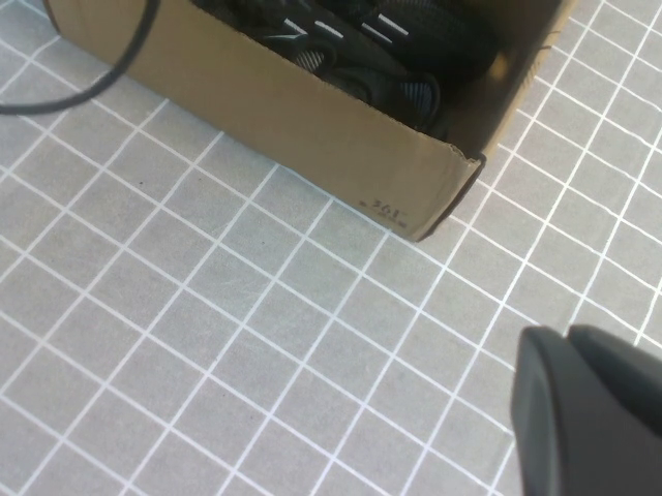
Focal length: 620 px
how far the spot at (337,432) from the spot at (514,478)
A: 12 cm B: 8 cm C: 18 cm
A
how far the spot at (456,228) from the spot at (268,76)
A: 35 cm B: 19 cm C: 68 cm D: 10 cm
B
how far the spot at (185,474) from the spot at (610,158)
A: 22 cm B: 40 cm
B
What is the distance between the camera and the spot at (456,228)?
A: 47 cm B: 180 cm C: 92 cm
A
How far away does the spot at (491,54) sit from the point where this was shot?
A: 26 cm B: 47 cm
B
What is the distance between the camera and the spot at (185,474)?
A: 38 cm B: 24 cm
A
